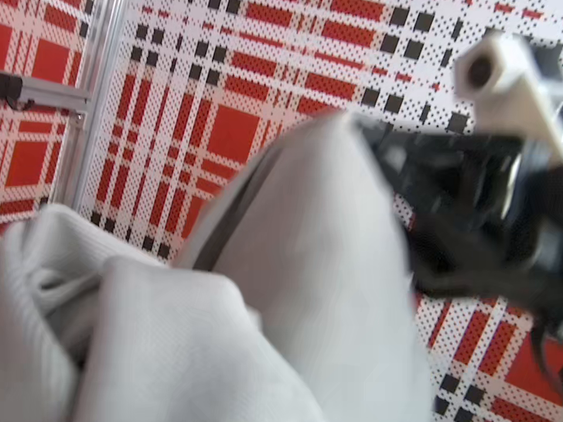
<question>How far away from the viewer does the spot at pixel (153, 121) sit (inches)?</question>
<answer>24.3 inches.</answer>
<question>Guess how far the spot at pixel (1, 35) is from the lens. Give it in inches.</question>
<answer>16.5 inches.</answer>
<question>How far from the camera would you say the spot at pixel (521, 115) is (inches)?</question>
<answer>9.9 inches.</answer>
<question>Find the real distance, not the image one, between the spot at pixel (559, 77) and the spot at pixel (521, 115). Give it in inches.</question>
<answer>1.0 inches.</answer>
